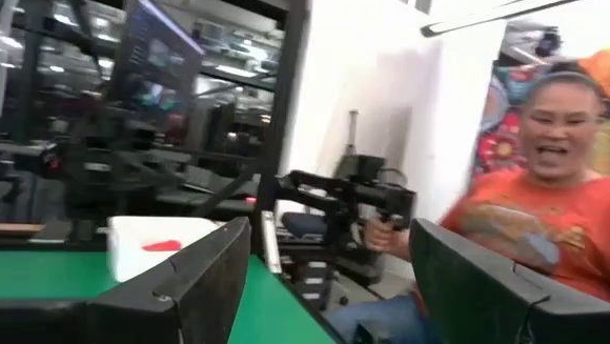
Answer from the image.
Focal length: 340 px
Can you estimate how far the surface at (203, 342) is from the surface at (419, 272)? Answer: 6.3 cm or so.
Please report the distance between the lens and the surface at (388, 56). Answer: 339.1 cm from the camera.
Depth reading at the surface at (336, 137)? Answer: Roughly 343.6 cm from the viewpoint.
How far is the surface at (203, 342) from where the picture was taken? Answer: Looks like 6.8 cm.
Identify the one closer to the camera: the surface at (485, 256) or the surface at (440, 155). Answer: The surface at (485, 256) sits closer.
